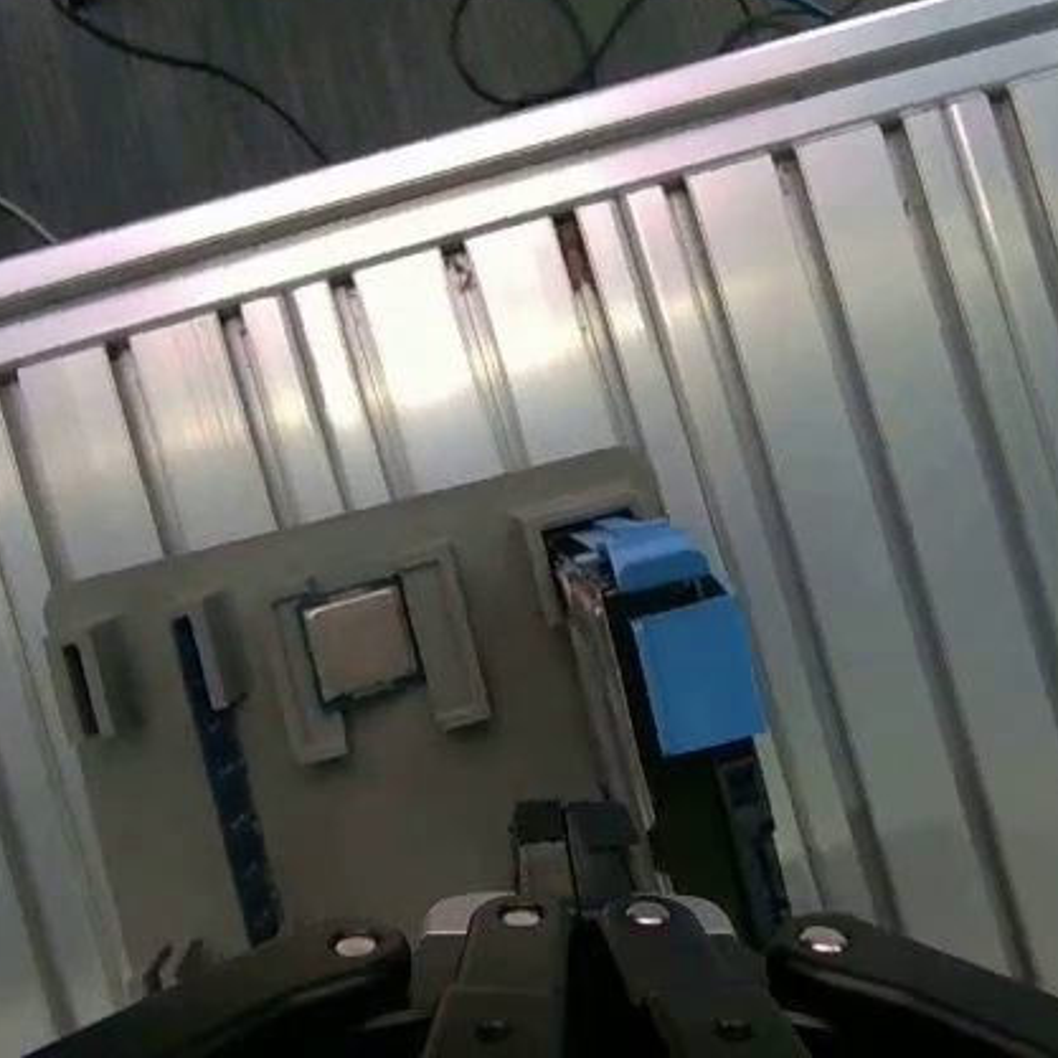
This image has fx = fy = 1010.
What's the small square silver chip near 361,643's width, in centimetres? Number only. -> 3.2
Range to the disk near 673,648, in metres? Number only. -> 0.186
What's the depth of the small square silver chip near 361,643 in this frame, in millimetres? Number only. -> 325
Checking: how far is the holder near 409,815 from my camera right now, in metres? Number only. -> 0.332
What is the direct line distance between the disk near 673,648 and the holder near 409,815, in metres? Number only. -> 0.179
